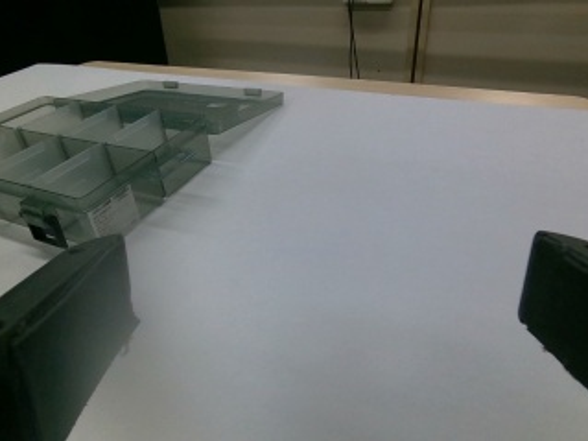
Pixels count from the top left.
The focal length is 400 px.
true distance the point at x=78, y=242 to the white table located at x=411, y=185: 22.8 centimeters
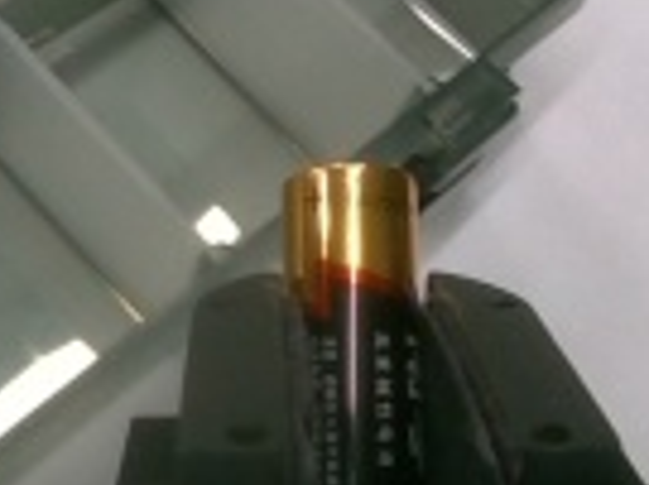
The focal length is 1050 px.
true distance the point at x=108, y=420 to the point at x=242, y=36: 7.7 centimeters
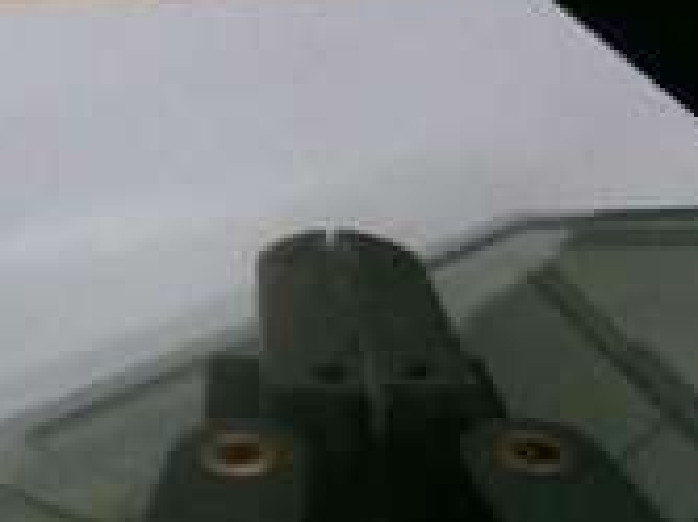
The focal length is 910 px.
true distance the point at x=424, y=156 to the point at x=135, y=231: 14.8 centimeters
